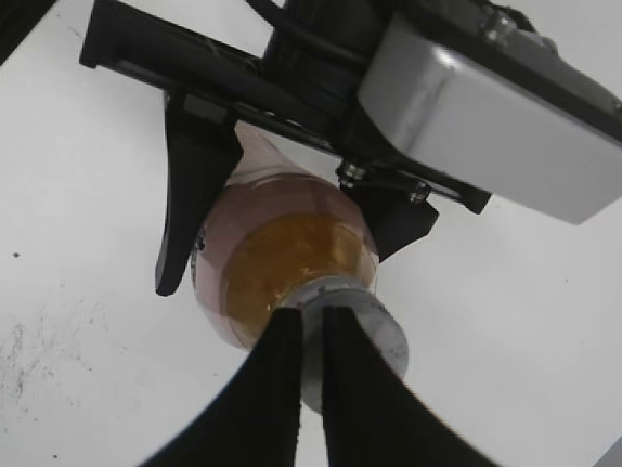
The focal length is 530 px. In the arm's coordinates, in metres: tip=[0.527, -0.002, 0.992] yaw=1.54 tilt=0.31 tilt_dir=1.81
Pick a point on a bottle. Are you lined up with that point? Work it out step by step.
Bottle: at (287, 241)
Going straight down, the gripper lands at: (286, 305)
Gap right in the picture ≈ 0.004 m
Gap up in the picture ≈ 0.015 m
Picture right, in the arm's axes = (cos(yaw), sin(yaw)) = (cos(1.54), sin(1.54)) = (0.031, 1.000)
Picture up, in the arm's axes = (-sin(yaw), cos(yaw)) = (-1.000, 0.031)
Move = gap right × picture right + gap up × picture up = 0.004 × (0.031, 1.000) + 0.015 × (-1.000, 0.031) = (-0.015, 0.004) m
Goal = tip + move = (0.527, -0.002) + (-0.015, 0.004) = (0.512, 0.002) m
Length of the move = √((-0.015)² + 0.004²) = 0.016 m
Lined up (within 0.02 m)? 0.016 < 0.02, so yes
